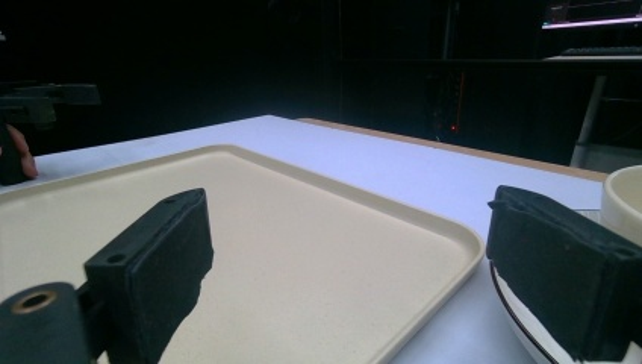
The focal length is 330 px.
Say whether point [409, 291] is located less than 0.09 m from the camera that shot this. nope
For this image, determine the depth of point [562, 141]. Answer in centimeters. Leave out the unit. 146.2
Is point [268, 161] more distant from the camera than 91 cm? nope
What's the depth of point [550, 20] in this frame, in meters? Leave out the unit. 1.322
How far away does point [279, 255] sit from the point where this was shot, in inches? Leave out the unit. 9.1
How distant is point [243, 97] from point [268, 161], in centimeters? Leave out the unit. 88.0
